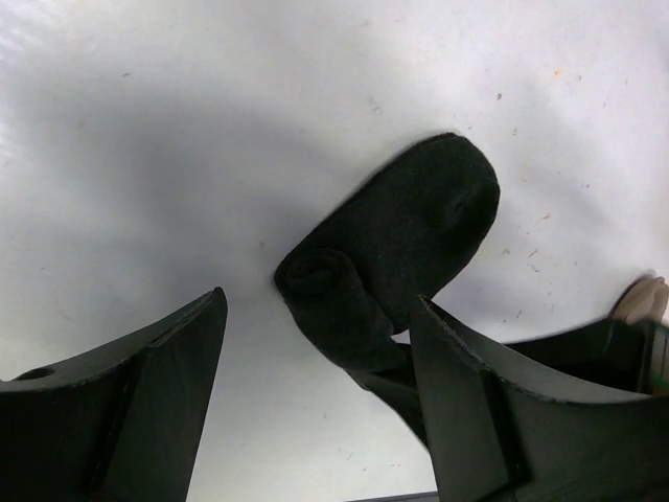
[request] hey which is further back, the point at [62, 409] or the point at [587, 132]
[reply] point at [587, 132]
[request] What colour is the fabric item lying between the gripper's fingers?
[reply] The fabric item is black.
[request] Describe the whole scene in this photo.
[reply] A dark piece of cloth, partly rolled or folded at one end, lies on a pale, slightly shiny surface scattered with small specks of debris. Two dark gripper fingers reach in from the bottom of the view. At the right edge, a blurry dark shape and a small beige object are partly visible.
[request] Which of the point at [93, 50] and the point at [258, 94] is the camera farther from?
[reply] point at [258, 94]
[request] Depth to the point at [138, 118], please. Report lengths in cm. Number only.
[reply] 13.5
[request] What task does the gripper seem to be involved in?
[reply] It seems to be handling a soft cloth item, perhaps to pick it up, fold it or roll it.
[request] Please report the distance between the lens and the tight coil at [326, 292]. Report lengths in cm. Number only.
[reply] 18.1
